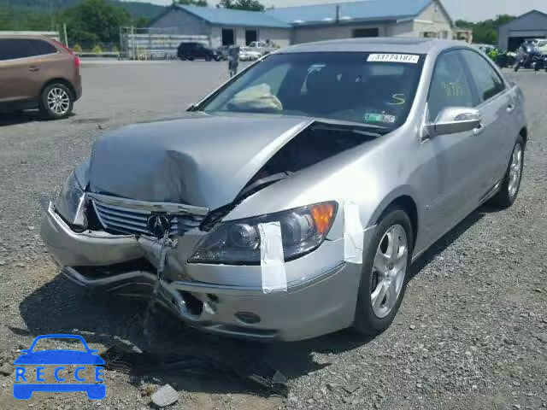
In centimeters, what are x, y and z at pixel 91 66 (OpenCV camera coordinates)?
(-1174, -898, 3734)

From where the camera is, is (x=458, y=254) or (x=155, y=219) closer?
(x=155, y=219)

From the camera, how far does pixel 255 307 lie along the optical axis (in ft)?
8.98

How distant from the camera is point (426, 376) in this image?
298 cm

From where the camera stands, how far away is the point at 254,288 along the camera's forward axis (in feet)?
8.86

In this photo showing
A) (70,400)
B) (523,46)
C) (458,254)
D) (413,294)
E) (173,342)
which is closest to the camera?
(70,400)

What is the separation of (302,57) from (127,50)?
170ft

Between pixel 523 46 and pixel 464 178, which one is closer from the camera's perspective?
pixel 464 178

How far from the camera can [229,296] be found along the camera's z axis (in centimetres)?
273

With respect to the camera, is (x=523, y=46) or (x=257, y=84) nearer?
(x=257, y=84)

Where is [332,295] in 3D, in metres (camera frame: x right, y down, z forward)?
(0.30, 0.45, 2.87)

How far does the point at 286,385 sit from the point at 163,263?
866 millimetres

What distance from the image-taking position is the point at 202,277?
277cm

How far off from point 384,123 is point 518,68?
35957 millimetres

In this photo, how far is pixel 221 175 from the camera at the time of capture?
2.98 meters

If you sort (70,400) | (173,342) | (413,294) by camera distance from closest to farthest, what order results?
(70,400) → (173,342) → (413,294)

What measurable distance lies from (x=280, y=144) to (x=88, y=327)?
158 cm

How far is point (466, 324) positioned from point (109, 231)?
2.18 m

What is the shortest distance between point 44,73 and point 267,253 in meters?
10.4

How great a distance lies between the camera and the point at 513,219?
5496mm

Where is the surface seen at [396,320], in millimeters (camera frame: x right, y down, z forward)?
(757, 715, 3566)

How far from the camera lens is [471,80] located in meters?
4.85

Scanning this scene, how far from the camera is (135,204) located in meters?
3.04
